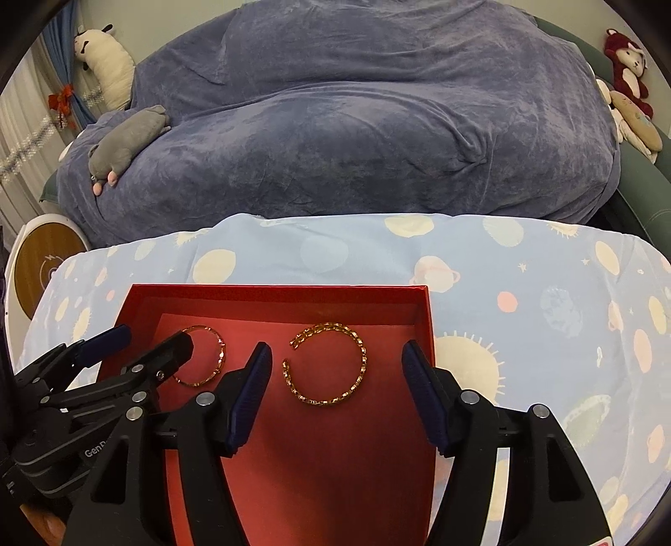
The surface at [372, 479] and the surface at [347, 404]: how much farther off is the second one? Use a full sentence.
The depth gap between the surface at [372, 479] and the farther surface at [347, 404] is 3.1 cm.
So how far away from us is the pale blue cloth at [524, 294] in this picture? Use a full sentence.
The distance between the lens and the pale blue cloth at [524, 294] is 17.7 cm.
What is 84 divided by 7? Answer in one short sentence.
84 divided by 7 is 12.
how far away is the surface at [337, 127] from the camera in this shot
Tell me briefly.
The depth of the surface at [337, 127] is 54.6 cm.
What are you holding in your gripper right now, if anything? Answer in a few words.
Nothing, the jaws are open.
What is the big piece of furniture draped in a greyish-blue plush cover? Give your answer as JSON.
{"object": "sofa"}
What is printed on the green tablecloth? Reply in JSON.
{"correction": "the tablecloth is pale blue, not green", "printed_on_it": "planets, stars and round spots"}
